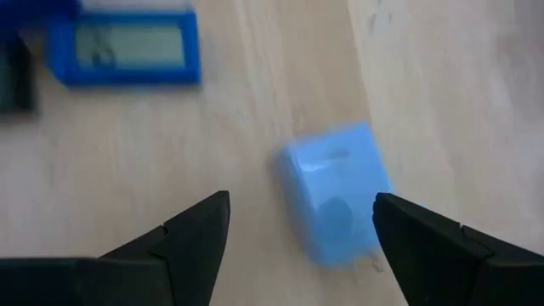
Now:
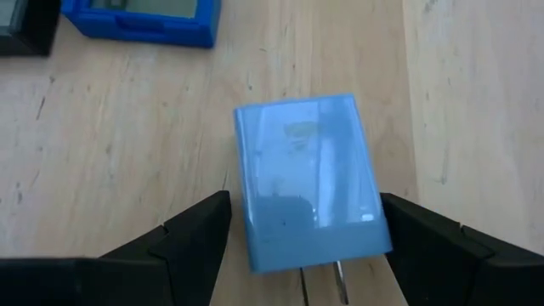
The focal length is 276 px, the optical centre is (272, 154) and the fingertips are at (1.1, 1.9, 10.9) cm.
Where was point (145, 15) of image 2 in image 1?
[138, 71]
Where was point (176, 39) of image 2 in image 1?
[166, 84]
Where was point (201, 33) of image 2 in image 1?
[190, 77]
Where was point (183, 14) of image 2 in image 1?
[173, 64]
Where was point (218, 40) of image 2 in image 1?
[204, 79]
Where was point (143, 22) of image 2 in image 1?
[135, 76]
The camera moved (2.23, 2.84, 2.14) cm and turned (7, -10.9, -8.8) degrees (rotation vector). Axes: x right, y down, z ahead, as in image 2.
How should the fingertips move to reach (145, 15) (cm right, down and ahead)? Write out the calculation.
Match in image 1: (138, 71)
Lens distortion: small
Without the rotation = (138, 71) rotated by (-7, 10.9, 8.8) degrees = (211, 97)
Shift in y = 97 - 15 = 82 px
Pixels from centre = 97 - 154 = -57 px
Depth = (focal length · move down - pixels from centre · move ahead) / shift = (276 · 2.84 - (-57) · 2.14) / 82 = (783.84 - (-121.98)) / 82 = 905.82 / 82 = 11.0 cm
Right of the camera = (x - centre x) · depth / focal length = (145 - 272) · 11.0 / 276 = -5.1 cm
Down from the camera = (y - centre y) · depth / focal length = (15 - 154) · 11.0 / 276 = -5.5 cm
Offset = (right, down, depth) - fingertips = (-5.1, -5.5, 11.0) - (1.1, 1.9, 10.9) = (-6.2, -7.4, 0.1) cm
Is that point where the fingertips would close? no
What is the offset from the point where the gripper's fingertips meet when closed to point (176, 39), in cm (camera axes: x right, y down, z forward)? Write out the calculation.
Match in image 1: (166, 84)
Lens distortion: small
Without the rotation = (166, 84) rotated by (-7, 10.9, 8.8) degrees = (233, 111)
Shift in y = 111 - 39 = 72 px
Pixels from centre = 111 - 154 = -43 px
Depth = (focal length · move down - pixels from centre · move ahead) / shift = (276 · 2.84 - (-43) · 2.14) / 72 = (783.84 - (-92.02)) / 72 = 875.86 / 72 = 12.2 cm
Right of the camera = (x - centre x) · depth / focal length = (176 - 272) · 12.2 / 276 = -4.2 cm
Down from the camera = (y - centre y) · depth / focal length = (39 - 154) · 12.2 / 276 = -5.1 cm
Offset = (right, down, depth) - fingertips = (-4.2, -5.1, 12.2) - (1.1, 1.9, 10.9) = (-5.3, -7.0, 1.3) cm
Is that point where the fingertips would close? no
